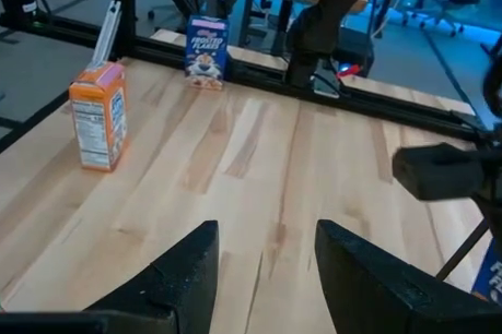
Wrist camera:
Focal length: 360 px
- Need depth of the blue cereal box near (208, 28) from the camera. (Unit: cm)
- The depth is 60.7 centimetres.
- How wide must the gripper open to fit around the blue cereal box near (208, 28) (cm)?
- 7.2 centimetres or so.
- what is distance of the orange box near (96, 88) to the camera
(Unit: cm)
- I'd estimate 39.3 centimetres.
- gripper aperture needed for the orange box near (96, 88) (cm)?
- I'd put it at 6.5 centimetres.
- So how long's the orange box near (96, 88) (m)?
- I'd guess 0.132 metres.
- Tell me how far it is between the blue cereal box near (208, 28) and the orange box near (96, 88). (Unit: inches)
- 11.2 inches or so.
